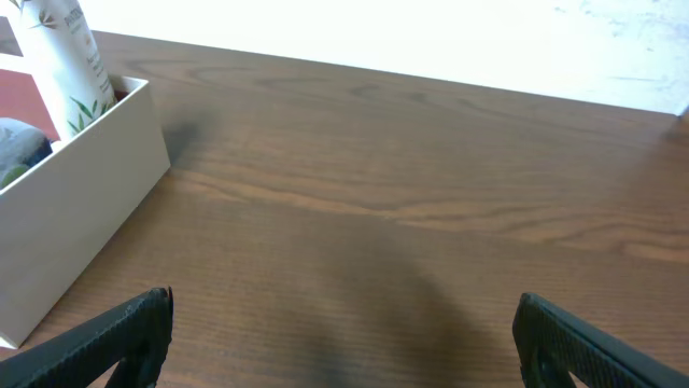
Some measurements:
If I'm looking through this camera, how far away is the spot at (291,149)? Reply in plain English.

Estimated at 395 millimeters.

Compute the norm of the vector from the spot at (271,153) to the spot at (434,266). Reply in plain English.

It's about 209 millimeters.

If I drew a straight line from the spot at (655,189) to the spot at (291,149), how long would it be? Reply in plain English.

About 439 millimeters apart.

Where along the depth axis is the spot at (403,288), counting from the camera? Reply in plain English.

276 millimeters or so.

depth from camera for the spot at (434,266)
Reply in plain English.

Around 295 millimeters.

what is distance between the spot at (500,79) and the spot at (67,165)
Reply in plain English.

Estimated: 599 millimeters.

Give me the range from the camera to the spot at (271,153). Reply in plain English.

Looks like 386 millimeters.

